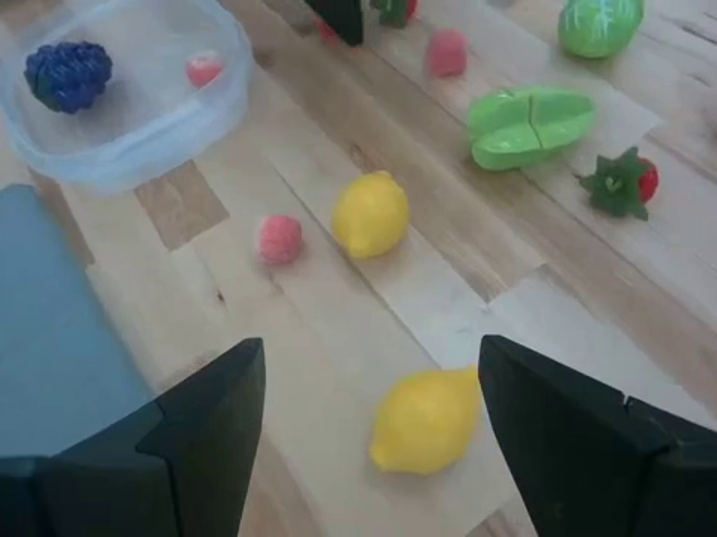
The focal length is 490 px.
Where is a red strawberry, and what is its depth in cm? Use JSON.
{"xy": [622, 181], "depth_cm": 26.3}
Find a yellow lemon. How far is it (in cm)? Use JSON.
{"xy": [371, 215], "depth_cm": 26.3}
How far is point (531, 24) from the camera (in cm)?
36.6
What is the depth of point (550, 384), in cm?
7.9
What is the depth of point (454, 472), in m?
0.232
